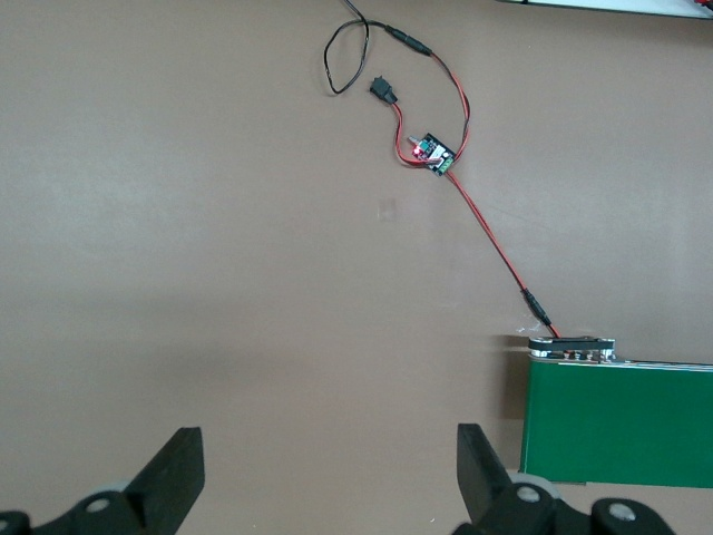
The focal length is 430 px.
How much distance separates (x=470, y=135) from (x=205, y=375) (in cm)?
48.1

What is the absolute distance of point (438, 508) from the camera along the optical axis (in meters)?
0.605

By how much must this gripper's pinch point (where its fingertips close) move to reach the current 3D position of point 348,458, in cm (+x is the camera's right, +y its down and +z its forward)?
(-0.6, 19.6, 43.2)

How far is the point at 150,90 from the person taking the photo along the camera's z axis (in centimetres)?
55.9

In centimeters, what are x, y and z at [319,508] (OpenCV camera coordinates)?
(-5.7, 33.0, 59.9)

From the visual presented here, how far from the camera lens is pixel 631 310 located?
0.595 meters

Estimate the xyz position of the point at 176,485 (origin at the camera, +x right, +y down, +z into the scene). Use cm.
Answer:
(-5.5, 6.4, 12.8)

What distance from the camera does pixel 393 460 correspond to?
0.599 m

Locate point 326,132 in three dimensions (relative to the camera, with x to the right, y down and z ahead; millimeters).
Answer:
(-44, -185, 569)

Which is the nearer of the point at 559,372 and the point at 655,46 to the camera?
the point at 559,372

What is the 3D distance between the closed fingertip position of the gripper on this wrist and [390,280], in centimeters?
42.5

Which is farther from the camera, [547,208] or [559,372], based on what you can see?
[547,208]

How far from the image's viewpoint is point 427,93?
570 millimetres

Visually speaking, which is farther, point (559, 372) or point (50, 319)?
point (50, 319)

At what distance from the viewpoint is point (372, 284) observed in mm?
583

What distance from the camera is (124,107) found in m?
0.560

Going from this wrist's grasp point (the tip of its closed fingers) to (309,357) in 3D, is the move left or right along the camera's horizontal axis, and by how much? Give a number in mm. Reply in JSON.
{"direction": "left", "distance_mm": 59}

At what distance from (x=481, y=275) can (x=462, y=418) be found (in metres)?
0.200

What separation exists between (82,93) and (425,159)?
0.455 metres

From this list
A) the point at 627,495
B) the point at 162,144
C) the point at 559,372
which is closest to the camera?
the point at 559,372

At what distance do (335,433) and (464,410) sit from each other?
180 millimetres

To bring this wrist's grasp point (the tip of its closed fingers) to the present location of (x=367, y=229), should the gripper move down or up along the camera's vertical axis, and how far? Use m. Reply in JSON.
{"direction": "up", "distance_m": 0.120}

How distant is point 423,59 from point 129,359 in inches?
22.11

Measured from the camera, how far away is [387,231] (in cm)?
57.9

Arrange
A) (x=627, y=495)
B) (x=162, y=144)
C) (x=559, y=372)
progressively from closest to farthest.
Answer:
(x=559, y=372)
(x=162, y=144)
(x=627, y=495)

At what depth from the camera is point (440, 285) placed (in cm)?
58.6

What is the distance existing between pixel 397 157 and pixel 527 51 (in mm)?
224
